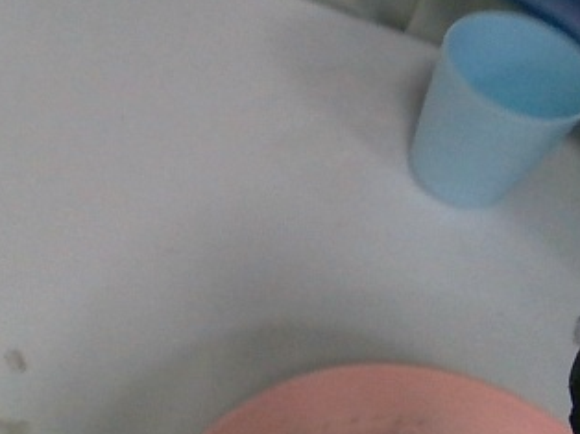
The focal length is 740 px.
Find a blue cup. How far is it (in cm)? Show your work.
Location: (514, 84)
Edges: (414, 175), (557, 31)
Size in pixels = √((557 - 414)² + (175 - 31)²) = 203 px
True size ≈ 10.2 cm
Distance from the camera = focal length × true size / size in pixels = 740 × 10.2 / 203 = 37.2 cm
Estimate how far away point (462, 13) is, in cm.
43.9
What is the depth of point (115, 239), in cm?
37.3
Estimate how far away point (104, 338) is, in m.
0.34
